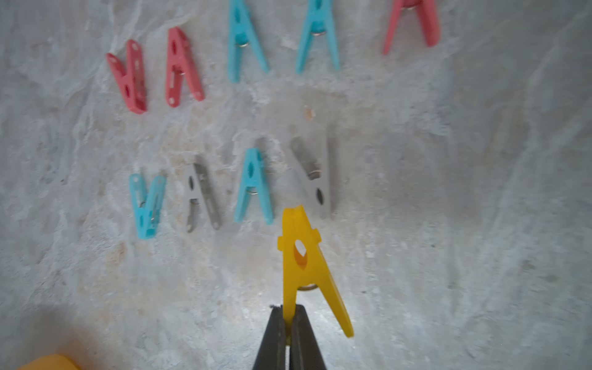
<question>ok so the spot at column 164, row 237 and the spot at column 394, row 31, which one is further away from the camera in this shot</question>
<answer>The spot at column 164, row 237.</answer>
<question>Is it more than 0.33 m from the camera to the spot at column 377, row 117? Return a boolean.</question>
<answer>False</answer>
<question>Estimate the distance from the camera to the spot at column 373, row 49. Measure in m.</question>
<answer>0.141 m.</answer>
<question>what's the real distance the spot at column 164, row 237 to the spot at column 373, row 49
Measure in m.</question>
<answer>0.228 m.</answer>
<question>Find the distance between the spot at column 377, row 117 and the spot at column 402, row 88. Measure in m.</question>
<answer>0.022 m.</answer>
